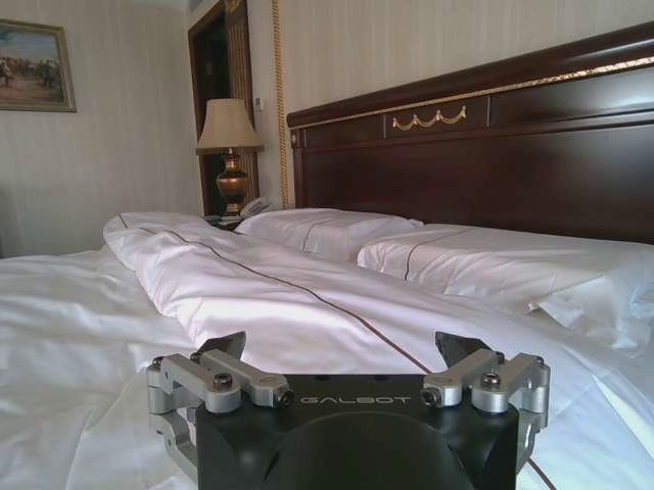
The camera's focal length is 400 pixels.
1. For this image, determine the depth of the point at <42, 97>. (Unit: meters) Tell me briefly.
Somewhere near 2.97m.
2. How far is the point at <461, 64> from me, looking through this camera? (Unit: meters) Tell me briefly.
1.40m from the camera.
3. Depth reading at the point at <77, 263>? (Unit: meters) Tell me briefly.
1.33m.
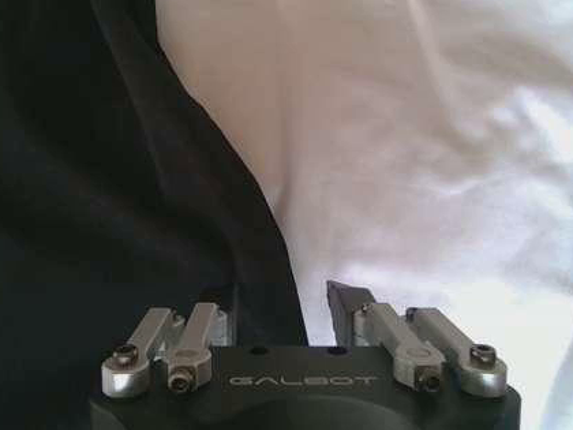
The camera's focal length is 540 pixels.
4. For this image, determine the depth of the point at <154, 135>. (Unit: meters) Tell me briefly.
Somewhere near 0.26m.
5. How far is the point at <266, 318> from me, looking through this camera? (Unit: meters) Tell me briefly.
0.23m from the camera.
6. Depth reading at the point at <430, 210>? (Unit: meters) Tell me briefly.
0.25m.
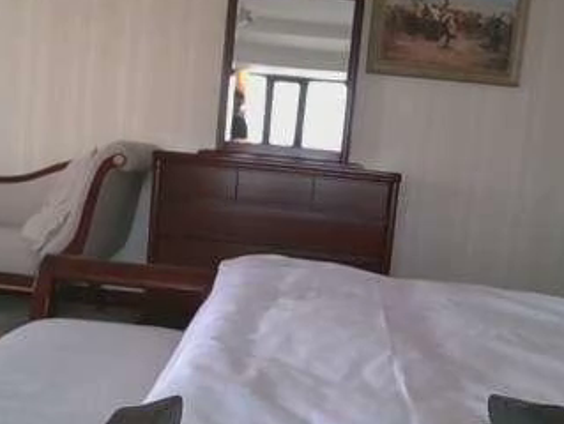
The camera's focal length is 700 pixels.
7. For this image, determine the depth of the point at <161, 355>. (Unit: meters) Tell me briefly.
Somewhere near 1.50m.
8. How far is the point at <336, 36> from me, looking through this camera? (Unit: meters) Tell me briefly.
3.64m from the camera.
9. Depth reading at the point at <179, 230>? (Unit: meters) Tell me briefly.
3.29m.
